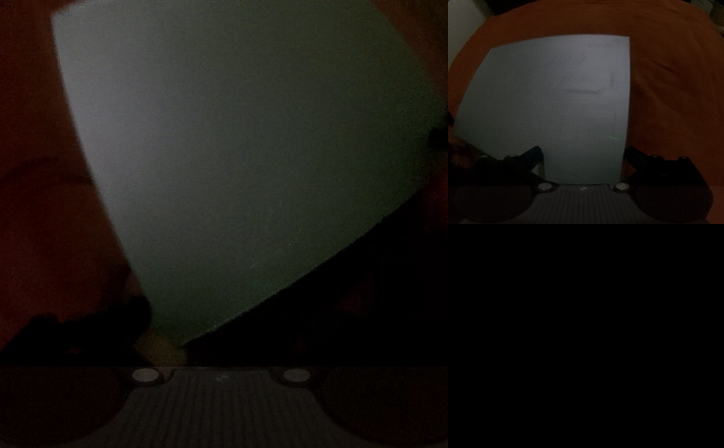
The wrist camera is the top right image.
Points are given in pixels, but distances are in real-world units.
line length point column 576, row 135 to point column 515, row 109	79 millimetres
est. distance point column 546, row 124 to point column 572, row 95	40 millimetres
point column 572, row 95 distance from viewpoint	136 millimetres
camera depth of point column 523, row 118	133 millimetres
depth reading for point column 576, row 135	122 millimetres
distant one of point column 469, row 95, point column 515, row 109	Point column 469, row 95
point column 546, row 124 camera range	128 millimetres
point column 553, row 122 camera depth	128 millimetres
